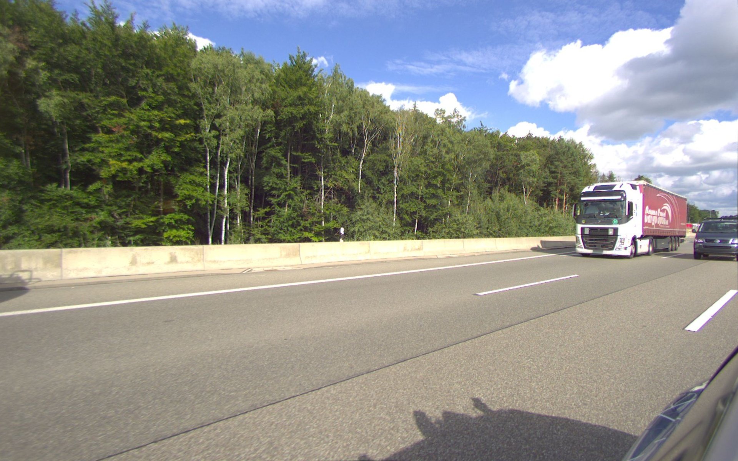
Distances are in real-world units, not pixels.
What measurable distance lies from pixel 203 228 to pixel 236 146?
952 centimetres

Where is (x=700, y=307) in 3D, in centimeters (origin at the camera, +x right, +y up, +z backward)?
(635, -148, -719)

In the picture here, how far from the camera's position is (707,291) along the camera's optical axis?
907cm

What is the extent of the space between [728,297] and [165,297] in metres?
12.1

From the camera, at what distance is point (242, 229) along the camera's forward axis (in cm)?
3769

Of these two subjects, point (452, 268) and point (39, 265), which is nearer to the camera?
point (39, 265)

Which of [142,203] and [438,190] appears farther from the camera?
[438,190]

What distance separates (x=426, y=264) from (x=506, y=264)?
331cm

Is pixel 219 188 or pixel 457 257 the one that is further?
pixel 219 188

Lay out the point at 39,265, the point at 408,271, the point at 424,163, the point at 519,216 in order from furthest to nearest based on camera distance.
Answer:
the point at 519,216
the point at 424,163
the point at 408,271
the point at 39,265

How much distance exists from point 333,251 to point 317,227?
79.2ft

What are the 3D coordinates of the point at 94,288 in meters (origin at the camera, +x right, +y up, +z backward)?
(-6.32, -1.40, -8.94)

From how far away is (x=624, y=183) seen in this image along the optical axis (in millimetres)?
19828

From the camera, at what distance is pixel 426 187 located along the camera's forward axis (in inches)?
1960

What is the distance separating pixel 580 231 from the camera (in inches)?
809

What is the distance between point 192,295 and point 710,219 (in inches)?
990

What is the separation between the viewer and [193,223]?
33.5 meters

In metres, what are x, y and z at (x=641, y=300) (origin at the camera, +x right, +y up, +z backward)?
(5.74, -1.47, -7.90)

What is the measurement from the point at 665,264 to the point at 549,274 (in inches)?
303

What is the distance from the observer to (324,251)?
49.3ft

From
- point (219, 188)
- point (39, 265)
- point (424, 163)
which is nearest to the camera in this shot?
point (39, 265)

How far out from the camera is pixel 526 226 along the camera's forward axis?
6418cm

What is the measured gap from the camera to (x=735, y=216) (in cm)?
1968
